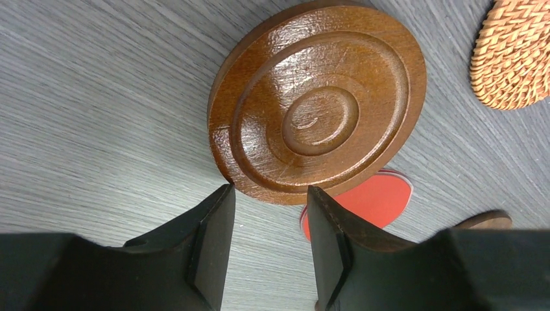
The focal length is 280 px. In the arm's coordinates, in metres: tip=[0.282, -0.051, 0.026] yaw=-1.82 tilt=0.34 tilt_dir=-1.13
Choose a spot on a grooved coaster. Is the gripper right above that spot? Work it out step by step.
Grooved coaster: pixel (316, 102)
Spot straight below the gripper: (268, 188)
Error right in the image ≈ 0.023 m
Error up in the image ≈ 0.048 m
Image right, in the arm's axes = (cos(yaw), sin(yaw)) = (cos(-1.82), sin(-1.82)) = (-0.247, -0.969)
Image up, in the arm's axes = (-sin(yaw), cos(yaw)) = (0.969, -0.247)
Move = error right * image right + error up * image up = 0.023 * (-0.247, -0.969) + 0.048 * (0.969, -0.247) = (0.041, -0.034) m
New position = tip + move = (0.282, -0.051) + (0.041, -0.034) = (0.323, -0.085) m
Distance to move = sqrt(0.041^2 + (-0.034)^2) = 0.053 m
Lined up (within 0.02 m)? 0.053 >= 0.02, so no
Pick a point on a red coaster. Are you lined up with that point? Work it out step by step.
Red coaster: pixel (377, 200)
Spot straight below the gripper: (268, 188)
Error right in the image ≈ 0.084 m
Error up in the image ≈ -0.044 m
Image right, in the arm's axes = (cos(yaw), sin(yaw)) = (cos(-1.82), sin(-1.82)) = (-0.247, -0.969)
Image up, in the arm's axes = (-sin(yaw), cos(yaw)) = (0.969, -0.247)
Move = error right * image right + error up * image up = 0.084 * (-0.247, -0.969) + (-0.044) * (0.969, -0.247) = (-0.063, -0.071) m
New position = tip + move = (0.282, -0.051) + (-0.063, -0.071) = (0.219, -0.122) m
Distance to move = sqrt((-0.063)^2 + (-0.071)^2) = 0.095 m
Lined up (within 0.02 m)? 0.095 >= 0.02, so no
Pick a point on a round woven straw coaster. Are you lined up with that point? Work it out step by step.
Round woven straw coaster: pixel (510, 58)
Spot straight below the gripper: (268, 188)
Error right in the image ≈ 0.132 m
Error up in the image ≈ 0.058 m
Image right, in the arm's axes = (cos(yaw), sin(yaw)) = (cos(-1.82), sin(-1.82)) = (-0.247, -0.969)
Image up, in the arm's axes = (-sin(yaw), cos(yaw)) = (0.969, -0.247)
Move = error right * image right + error up * image up = 0.132 * (-0.247, -0.969) + 0.058 * (0.969, -0.247) = (0.024, -0.142) m
New position = tip + move = (0.282, -0.051) + (0.024, -0.142) = (0.306, -0.193) m
Distance to move = sqrt(0.024^2 + (-0.142)^2) = 0.144 m
Lined up (within 0.02 m)? 0.144 >= 0.02, so no
